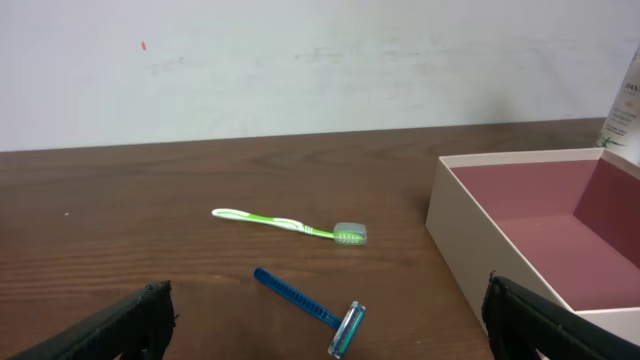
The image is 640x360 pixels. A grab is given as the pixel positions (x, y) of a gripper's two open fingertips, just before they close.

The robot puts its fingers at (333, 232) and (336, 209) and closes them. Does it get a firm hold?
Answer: No

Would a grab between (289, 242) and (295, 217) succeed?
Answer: Yes

